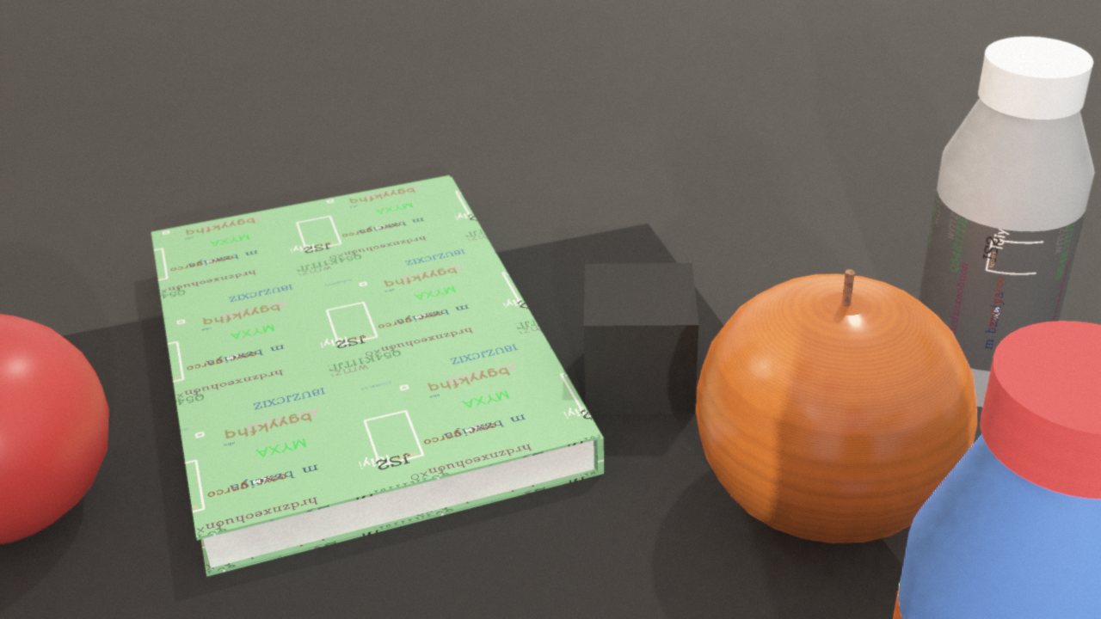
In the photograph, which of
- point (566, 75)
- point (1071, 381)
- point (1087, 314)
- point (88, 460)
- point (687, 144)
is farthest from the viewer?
point (566, 75)

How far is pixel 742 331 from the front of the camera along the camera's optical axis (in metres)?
0.34

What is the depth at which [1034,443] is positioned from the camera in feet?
0.64

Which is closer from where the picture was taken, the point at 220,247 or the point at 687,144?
the point at 220,247

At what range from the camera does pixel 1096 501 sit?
198mm

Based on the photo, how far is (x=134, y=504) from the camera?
0.39 metres

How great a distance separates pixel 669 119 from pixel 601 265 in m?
0.19

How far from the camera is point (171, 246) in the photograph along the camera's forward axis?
18.99 inches

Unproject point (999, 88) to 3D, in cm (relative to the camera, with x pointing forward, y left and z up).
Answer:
(36.5, -13.1, 6.5)

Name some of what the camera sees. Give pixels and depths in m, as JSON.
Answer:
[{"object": "book", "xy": [357, 372], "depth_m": 0.412}]

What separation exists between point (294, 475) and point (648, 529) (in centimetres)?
10.7

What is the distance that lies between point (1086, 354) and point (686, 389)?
0.21 m

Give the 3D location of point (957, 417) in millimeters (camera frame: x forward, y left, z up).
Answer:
(329, -107, -28)

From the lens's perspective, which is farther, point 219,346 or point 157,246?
point 157,246

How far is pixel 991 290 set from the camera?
389 millimetres

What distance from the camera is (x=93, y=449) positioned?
364 millimetres

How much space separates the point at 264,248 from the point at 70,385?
0.13 m

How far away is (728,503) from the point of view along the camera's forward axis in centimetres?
37.8
